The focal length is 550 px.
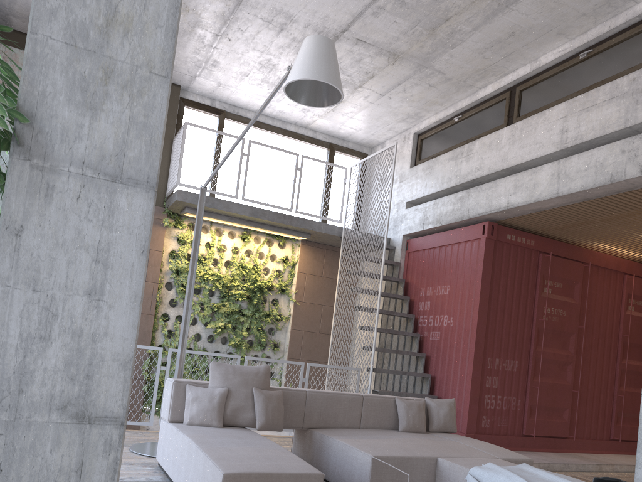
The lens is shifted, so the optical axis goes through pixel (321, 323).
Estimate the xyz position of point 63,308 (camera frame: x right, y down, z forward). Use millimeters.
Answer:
(-749, -45, 1600)

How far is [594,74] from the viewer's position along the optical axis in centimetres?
621

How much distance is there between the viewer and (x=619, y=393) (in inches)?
341

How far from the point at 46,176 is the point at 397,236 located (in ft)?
26.4

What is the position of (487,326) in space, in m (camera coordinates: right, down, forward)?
(2.28, 0.04, 7.53)

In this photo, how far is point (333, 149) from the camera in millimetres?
10087

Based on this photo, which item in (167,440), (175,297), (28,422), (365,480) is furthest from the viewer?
(175,297)

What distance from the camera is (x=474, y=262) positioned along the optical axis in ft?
25.1

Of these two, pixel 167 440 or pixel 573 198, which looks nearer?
pixel 167 440

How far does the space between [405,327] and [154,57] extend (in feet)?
24.0

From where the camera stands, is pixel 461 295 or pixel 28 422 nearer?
pixel 28 422

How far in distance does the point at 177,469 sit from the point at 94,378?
2.67m

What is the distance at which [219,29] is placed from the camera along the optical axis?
7049 mm

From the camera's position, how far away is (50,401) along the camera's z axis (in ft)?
5.20

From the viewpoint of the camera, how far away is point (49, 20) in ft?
5.19

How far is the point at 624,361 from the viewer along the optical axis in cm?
874

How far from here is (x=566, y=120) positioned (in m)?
6.35

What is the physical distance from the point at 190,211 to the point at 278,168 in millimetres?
2131

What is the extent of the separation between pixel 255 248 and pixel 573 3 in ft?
18.5

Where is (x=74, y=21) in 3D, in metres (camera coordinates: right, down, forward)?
(-0.72, -0.89, 1.61)

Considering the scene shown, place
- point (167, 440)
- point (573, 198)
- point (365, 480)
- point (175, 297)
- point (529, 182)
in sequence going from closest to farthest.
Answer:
point (365, 480) < point (167, 440) < point (573, 198) < point (529, 182) < point (175, 297)

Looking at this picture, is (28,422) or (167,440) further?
(167,440)

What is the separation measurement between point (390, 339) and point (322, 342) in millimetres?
1360
